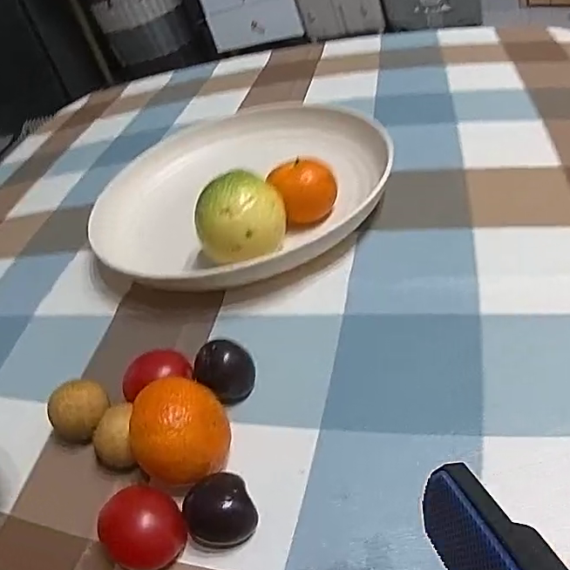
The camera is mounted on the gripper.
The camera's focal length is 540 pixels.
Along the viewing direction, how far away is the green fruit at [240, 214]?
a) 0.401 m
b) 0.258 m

b

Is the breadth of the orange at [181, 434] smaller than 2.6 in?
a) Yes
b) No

a

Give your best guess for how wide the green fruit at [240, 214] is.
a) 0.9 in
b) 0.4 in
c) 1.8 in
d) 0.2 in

c

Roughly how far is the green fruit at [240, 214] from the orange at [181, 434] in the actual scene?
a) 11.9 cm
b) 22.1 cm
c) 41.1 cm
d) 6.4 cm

a

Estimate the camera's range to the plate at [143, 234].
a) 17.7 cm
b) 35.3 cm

b

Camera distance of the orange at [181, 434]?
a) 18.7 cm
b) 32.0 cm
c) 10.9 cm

a

